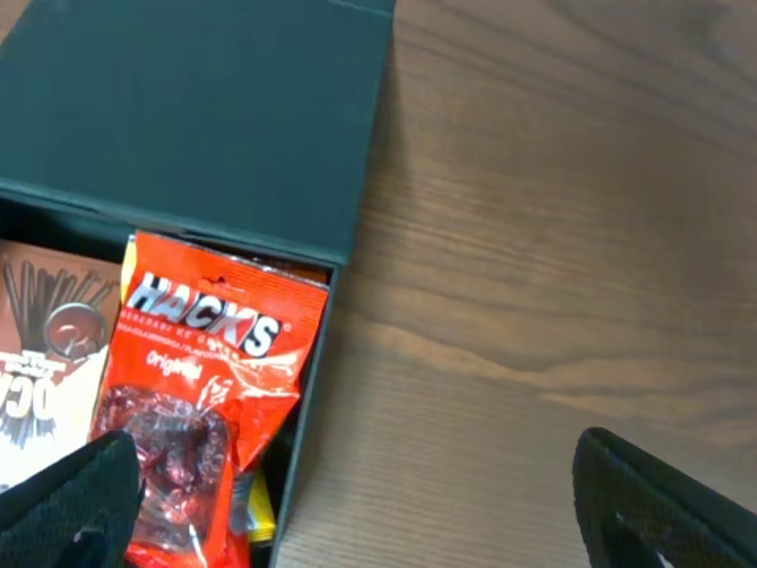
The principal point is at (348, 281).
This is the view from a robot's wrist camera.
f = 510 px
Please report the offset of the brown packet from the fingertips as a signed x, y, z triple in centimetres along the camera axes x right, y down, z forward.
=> (-18.0, 4.4, 18.3)
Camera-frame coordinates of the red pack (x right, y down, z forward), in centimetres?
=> (-6.3, 1.7, 24.9)
